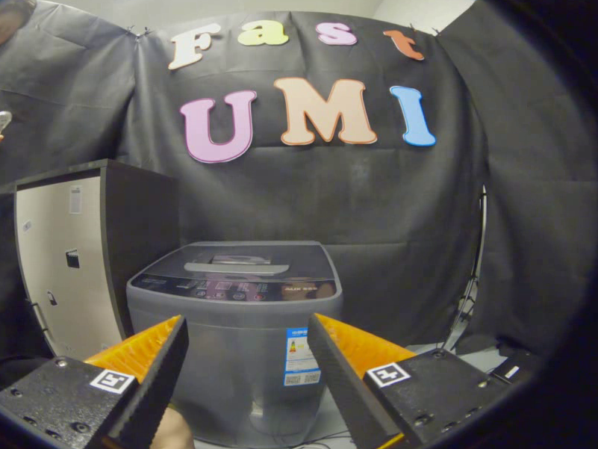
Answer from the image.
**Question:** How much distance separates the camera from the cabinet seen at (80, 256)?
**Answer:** Around 0.314 m.

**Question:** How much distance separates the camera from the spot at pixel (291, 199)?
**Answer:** Around 0.809 m.

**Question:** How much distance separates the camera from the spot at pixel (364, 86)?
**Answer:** Around 0.800 m.

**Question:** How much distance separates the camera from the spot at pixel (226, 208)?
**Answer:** Around 0.808 m.

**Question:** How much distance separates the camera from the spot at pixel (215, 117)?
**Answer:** Around 0.795 m.

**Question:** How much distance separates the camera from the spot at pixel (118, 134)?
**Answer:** Around 0.734 m.

